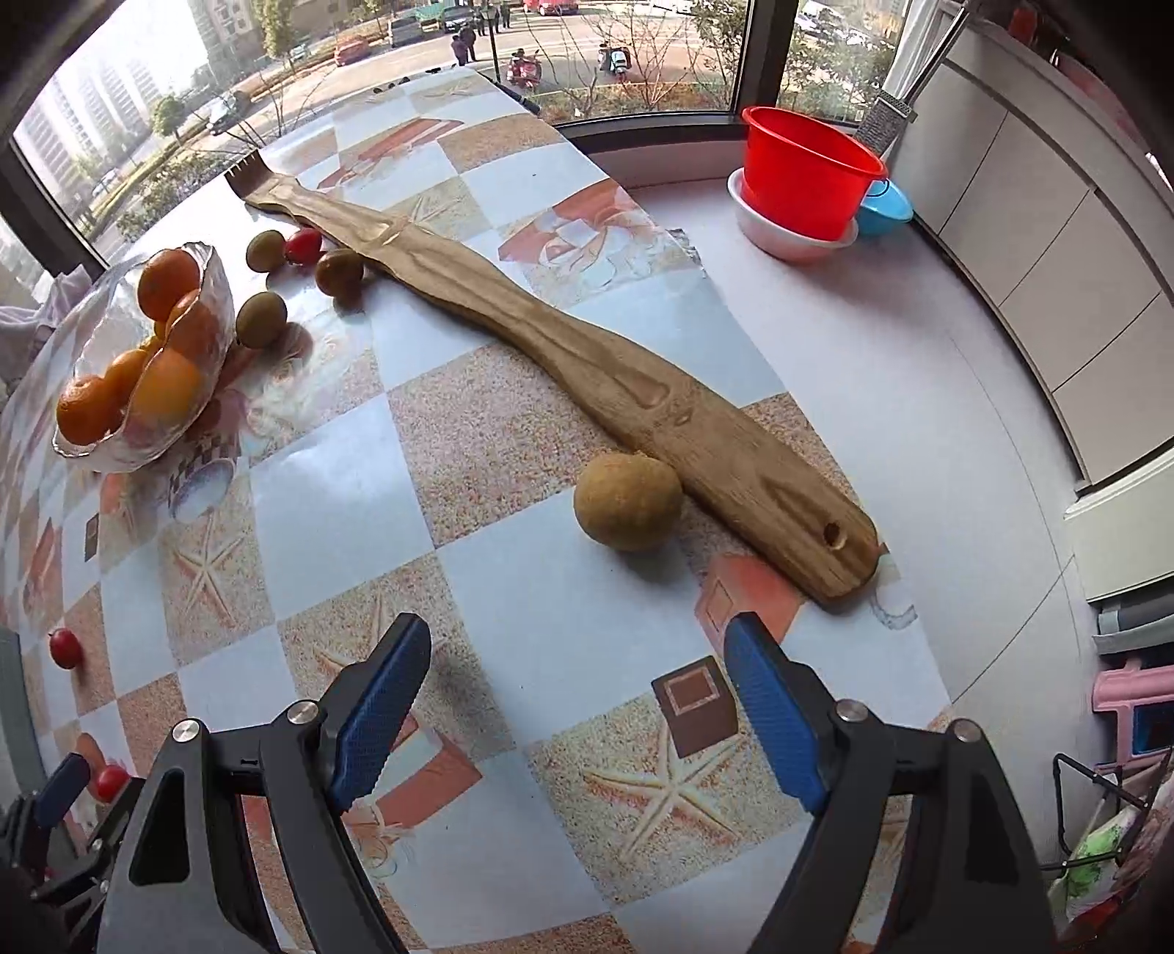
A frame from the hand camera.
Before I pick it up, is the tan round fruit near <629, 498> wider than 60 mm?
No
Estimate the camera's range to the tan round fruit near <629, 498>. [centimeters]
Approximately 11.1 cm.
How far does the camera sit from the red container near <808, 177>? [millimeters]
About 651 mm.
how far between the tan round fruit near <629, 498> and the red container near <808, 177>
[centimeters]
Roughly 97.1 cm.
